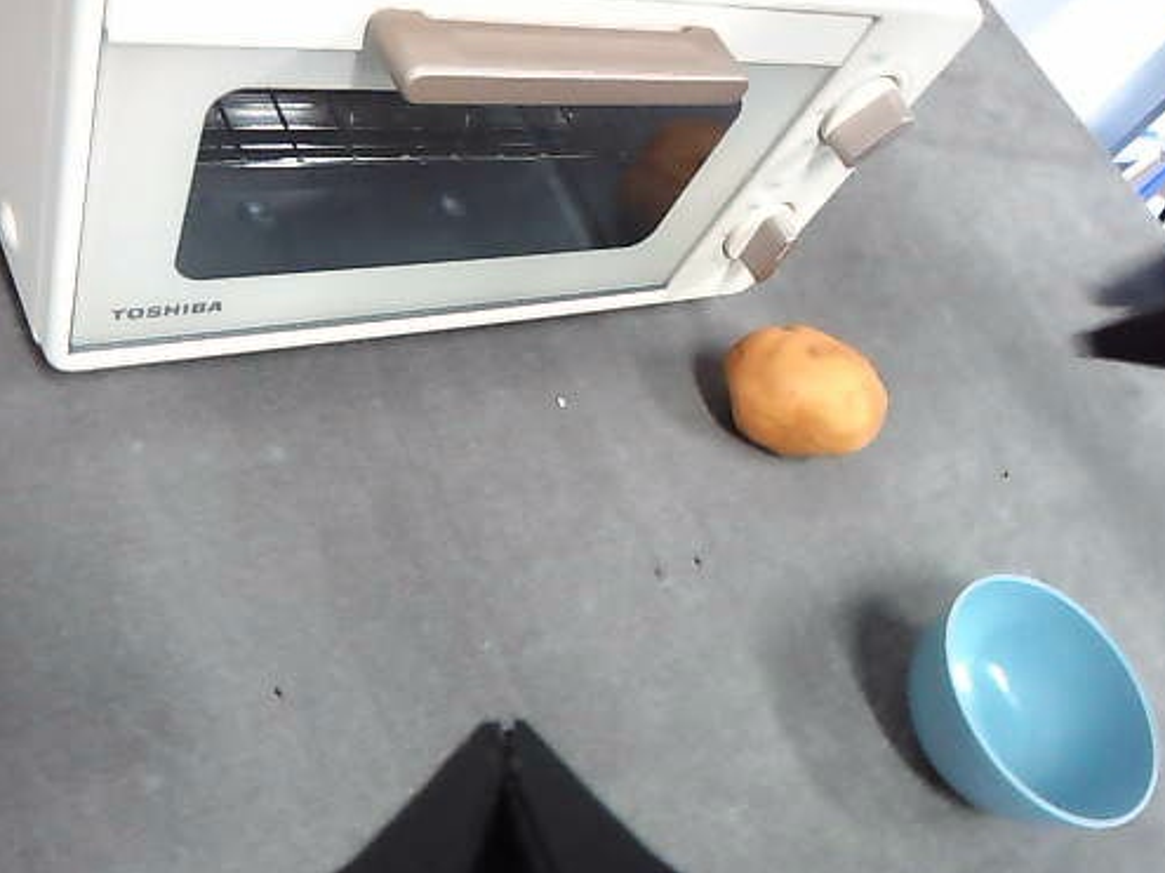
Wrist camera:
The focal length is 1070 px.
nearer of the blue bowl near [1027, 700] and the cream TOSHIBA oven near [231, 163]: cream TOSHIBA oven
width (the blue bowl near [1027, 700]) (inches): 4.6
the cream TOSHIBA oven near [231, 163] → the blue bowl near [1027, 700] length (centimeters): 44.6
